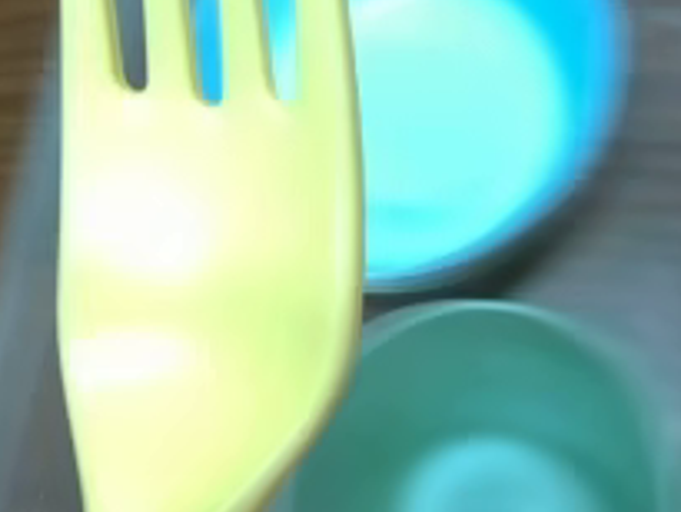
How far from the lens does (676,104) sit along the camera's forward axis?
1.155 feet

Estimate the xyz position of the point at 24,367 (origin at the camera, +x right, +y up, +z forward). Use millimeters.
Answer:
(-112, -39, 369)

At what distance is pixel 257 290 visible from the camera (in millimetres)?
93

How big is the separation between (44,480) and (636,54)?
23.4cm

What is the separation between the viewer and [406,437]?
258mm

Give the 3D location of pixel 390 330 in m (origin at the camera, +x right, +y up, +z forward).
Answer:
(0.009, -0.015, 0.223)

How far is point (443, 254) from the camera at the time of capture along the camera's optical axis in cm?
29.7

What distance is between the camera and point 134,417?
0.295 ft

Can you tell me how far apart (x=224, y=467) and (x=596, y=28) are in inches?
9.17

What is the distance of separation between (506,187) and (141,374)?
0.249 meters

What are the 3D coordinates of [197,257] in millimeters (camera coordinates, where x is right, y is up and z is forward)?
(-12, 0, 93)

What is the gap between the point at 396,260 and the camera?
324mm

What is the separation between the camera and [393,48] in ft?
1.145

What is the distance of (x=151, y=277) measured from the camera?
0.303 ft

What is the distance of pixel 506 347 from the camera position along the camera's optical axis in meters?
0.233
